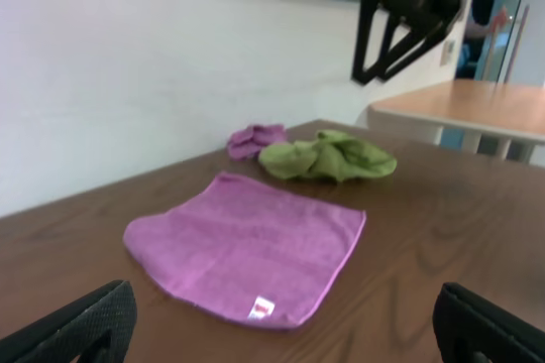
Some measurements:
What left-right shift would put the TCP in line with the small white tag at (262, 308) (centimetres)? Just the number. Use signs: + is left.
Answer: 2.1
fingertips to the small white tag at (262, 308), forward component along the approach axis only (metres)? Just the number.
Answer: 0.192
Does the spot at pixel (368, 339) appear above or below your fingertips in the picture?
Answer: below
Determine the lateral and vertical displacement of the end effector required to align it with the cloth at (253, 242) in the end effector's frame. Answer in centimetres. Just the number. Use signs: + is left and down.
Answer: (4.0, 21.2)
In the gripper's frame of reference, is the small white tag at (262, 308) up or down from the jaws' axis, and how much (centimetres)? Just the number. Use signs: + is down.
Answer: 21.2
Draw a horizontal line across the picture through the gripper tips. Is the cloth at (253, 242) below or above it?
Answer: above
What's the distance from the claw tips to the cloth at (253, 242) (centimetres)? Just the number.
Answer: 38.0
